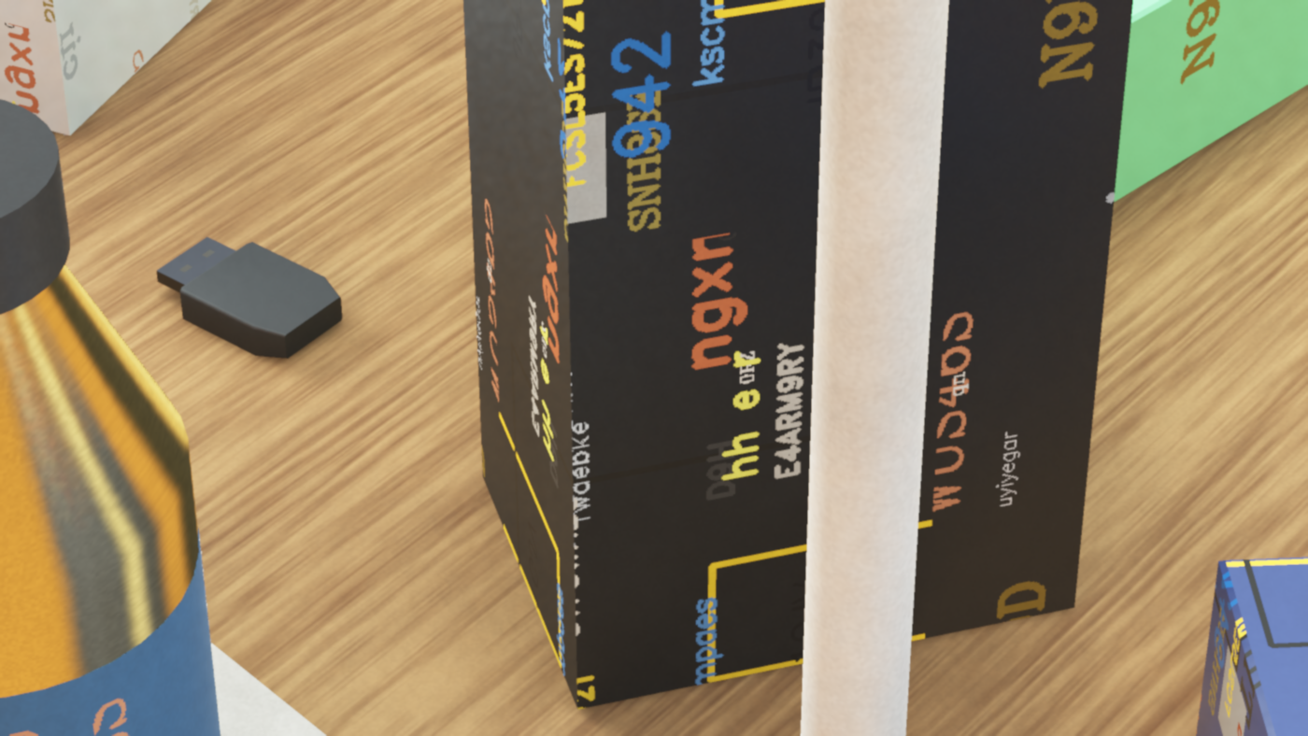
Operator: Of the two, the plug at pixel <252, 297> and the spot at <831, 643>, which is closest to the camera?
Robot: the spot at <831, 643>
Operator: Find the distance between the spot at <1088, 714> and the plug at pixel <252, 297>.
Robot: 18.1 centimeters
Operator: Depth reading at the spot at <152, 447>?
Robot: 42.4 centimeters
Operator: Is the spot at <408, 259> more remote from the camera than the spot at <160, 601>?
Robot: yes
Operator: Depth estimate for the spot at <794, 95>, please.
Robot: 50.7 centimeters
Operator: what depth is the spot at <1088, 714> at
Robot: 56.9 centimeters
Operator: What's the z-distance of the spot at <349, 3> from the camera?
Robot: 74.5 centimeters
